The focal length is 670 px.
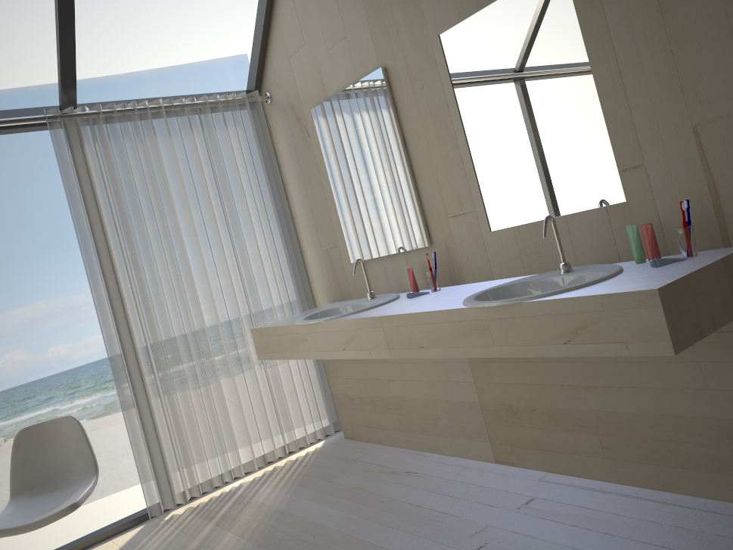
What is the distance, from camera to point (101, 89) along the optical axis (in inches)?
514

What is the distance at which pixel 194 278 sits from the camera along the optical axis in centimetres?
364

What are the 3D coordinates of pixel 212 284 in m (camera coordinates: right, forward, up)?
(-0.84, 3.67, -0.05)

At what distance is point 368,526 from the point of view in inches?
105

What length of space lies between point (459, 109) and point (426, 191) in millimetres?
436

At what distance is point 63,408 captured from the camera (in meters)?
12.5

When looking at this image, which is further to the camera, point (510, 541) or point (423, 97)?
point (423, 97)

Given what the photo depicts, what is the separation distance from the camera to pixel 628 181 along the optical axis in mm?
2269

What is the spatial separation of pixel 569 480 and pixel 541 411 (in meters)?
0.27

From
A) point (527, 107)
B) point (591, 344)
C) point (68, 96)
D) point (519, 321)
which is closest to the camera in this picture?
point (591, 344)

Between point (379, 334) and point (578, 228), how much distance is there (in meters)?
0.88

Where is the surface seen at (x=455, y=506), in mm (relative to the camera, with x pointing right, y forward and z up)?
(345, 2644, -891)

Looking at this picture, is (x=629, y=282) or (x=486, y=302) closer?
(x=629, y=282)

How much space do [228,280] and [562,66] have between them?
2131 millimetres

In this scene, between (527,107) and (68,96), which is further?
(68,96)

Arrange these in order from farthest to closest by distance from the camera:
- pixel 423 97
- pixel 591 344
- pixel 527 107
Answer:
pixel 423 97
pixel 527 107
pixel 591 344

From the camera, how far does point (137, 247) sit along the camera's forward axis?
135 inches

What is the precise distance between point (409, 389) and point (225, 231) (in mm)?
1342

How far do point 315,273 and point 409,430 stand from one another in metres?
1.13

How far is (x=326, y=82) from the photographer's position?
3.49 metres

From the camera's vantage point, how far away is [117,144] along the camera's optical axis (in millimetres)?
3444

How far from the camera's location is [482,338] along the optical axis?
2.26 meters

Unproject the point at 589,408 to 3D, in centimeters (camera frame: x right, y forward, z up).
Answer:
(81, 248, -48)
